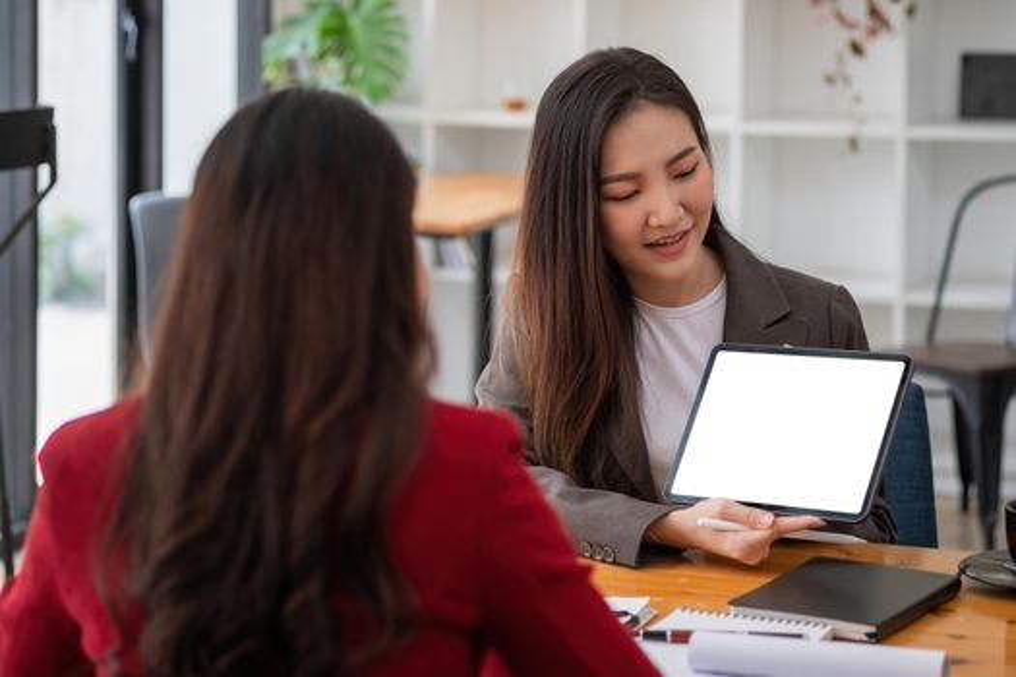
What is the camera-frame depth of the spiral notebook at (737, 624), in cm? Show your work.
Opposite edges: (647, 626), (831, 625)
Real size across the view ≈ 16.8 cm
Size in the image = sqrt((831 - 647)^2 + (626 - 625)^2) = 184 px
Focal length ≈ 1850 px
Depth = focal length * real size / size in the image = 1850 * 16.8 / 184 = 168.9 cm
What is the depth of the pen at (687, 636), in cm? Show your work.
Opposite edges: (639, 636), (805, 637)
Real size across the view ≈ 15.0 cm
Size in the image = sqrt((805 - 639)^2 + (637 - 636)^2) = 166 px
Depth = focal length * real size / size in the image = 1850 * 15.0 / 166 = 167.2 cm
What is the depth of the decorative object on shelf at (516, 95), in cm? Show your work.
Opposite edges: (513, 79), (513, 113)
Real size across the view ≈ 10.5 cm
Size in the image = 113 - 79 = 34 px
Depth = focal length * real size / size in the image = 1850 * 10.5 / 34 = 571.3 cm
